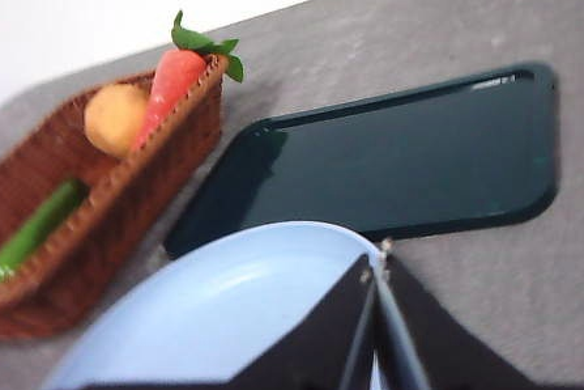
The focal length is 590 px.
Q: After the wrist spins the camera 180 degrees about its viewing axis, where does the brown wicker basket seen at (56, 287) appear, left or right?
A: Right.
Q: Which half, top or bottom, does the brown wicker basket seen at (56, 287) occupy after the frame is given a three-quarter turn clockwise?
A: Bottom.
